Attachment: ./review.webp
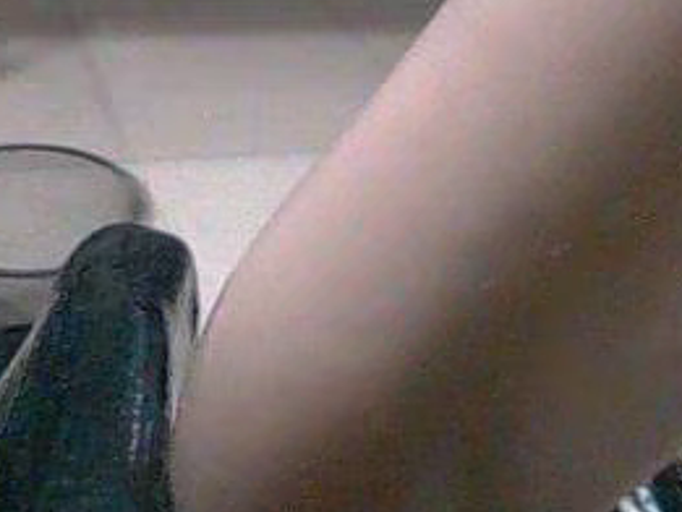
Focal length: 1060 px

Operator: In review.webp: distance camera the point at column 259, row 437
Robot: ~6.0 centimetres
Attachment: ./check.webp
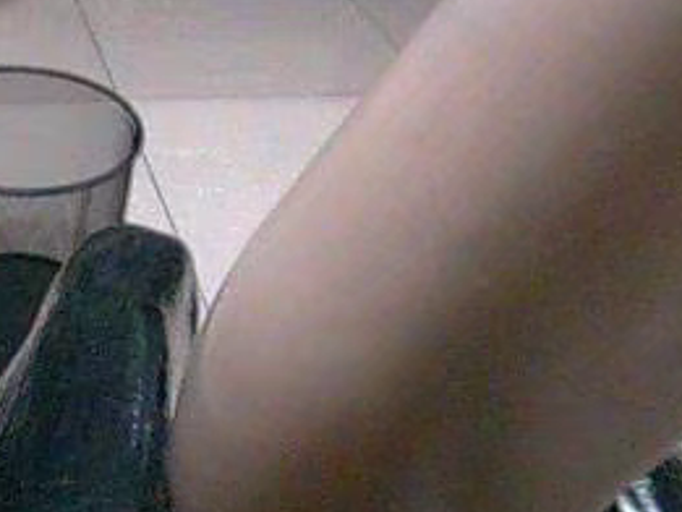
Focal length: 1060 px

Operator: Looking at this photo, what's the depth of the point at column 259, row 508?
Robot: ~6.0 centimetres
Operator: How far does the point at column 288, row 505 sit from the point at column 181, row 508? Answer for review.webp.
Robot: ~0.7 centimetres
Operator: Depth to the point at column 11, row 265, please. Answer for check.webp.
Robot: ~91.9 centimetres
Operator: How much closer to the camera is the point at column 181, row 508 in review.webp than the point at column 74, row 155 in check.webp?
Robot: 99.0 centimetres
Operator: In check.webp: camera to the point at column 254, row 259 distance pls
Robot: ~6.3 centimetres
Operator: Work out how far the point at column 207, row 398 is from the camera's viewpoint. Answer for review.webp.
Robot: ~6.3 centimetres
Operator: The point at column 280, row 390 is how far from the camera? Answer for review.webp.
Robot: ~6.0 centimetres
